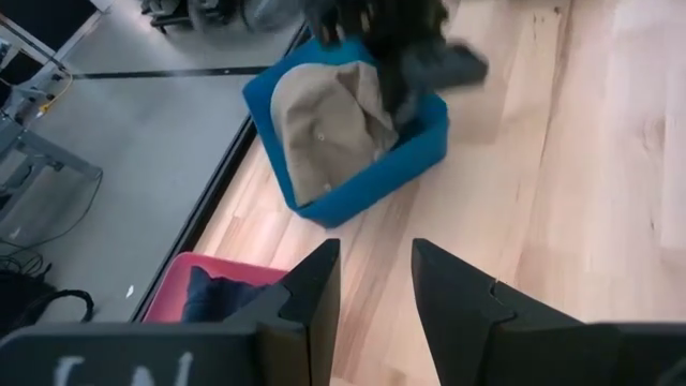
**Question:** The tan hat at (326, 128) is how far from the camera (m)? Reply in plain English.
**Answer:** About 0.395 meters.

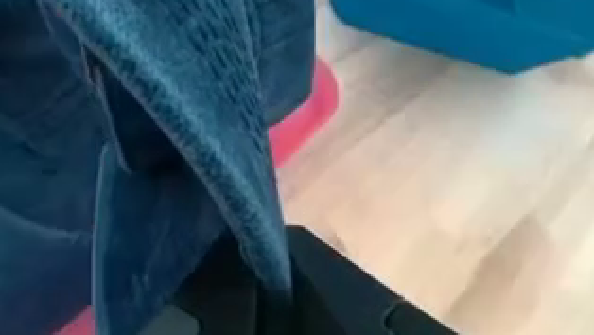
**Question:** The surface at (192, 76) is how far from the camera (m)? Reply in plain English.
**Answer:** About 0.087 meters.

